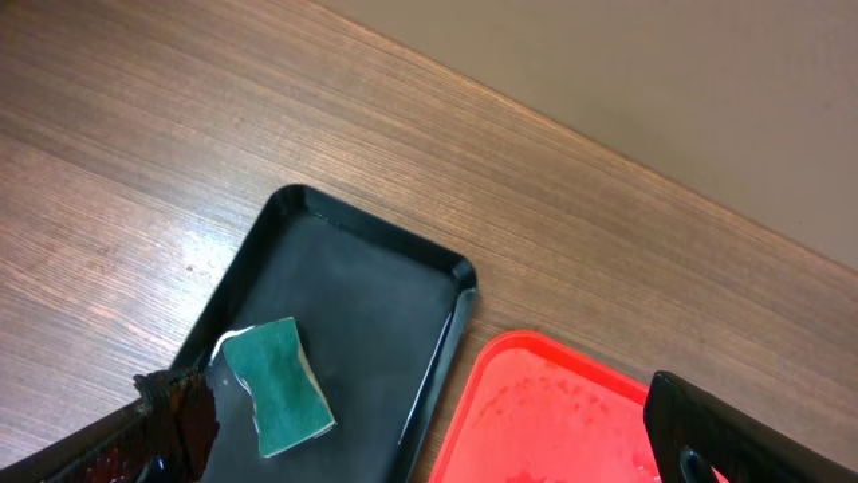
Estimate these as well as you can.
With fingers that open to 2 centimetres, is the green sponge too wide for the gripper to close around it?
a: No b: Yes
b: Yes
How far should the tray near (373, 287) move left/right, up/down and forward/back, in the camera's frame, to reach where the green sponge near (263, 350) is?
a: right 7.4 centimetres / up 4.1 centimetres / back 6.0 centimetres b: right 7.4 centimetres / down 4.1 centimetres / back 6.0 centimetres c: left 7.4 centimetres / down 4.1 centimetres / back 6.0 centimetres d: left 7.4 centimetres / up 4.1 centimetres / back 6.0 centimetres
c: left 7.4 centimetres / down 4.1 centimetres / back 6.0 centimetres
